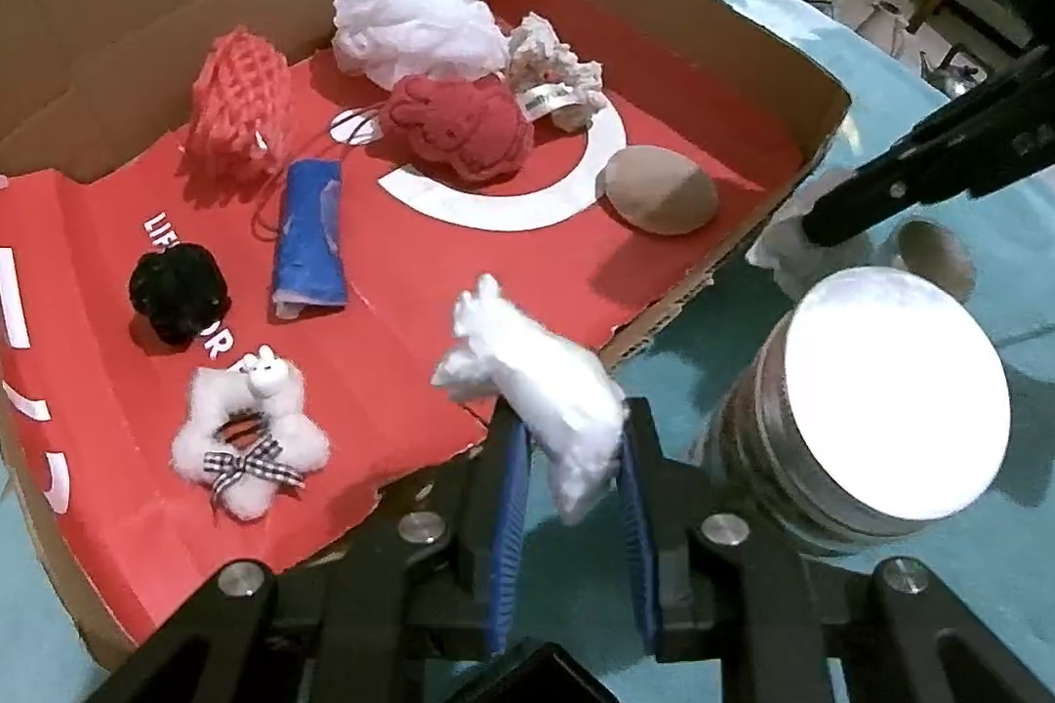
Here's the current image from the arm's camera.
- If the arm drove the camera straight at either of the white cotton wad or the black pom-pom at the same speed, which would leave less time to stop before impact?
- The white cotton wad.
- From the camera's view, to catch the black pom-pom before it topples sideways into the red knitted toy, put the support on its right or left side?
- Right.
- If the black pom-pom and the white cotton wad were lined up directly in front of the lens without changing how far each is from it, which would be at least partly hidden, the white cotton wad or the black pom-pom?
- The black pom-pom.
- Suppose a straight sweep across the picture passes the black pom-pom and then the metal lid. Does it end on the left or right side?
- Right.
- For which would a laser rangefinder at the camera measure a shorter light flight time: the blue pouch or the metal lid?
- The metal lid.
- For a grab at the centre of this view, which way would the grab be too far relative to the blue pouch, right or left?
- Right.
